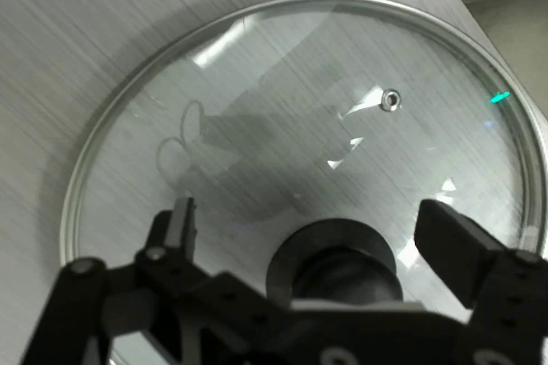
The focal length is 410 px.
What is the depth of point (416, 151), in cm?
21.4
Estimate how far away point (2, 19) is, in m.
0.18
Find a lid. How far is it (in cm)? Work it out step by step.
Pixel: (326, 109)
Opposite edges: (101, 119), (543, 171)
Span in the image = √((543 − 101)² + (171 − 119)²) = 445 px
Actual span ≈ 23.4 cm
Distance = focal length × actual span ÷ span in the image = 410 × 23.4 ÷ 445 = 21.6 cm
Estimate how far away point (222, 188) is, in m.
0.21
